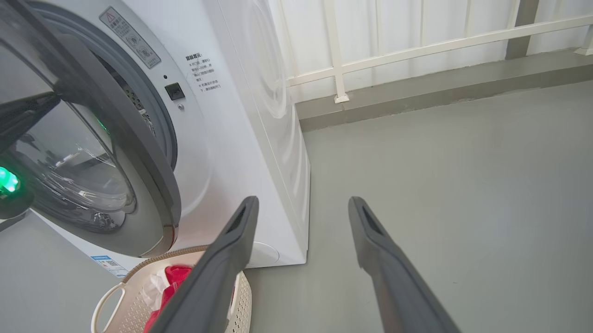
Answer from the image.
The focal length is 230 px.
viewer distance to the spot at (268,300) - 0.521 metres
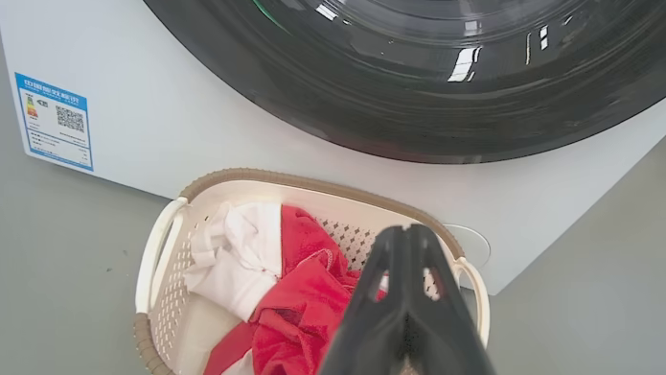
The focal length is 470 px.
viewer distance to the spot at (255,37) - 0.363 metres
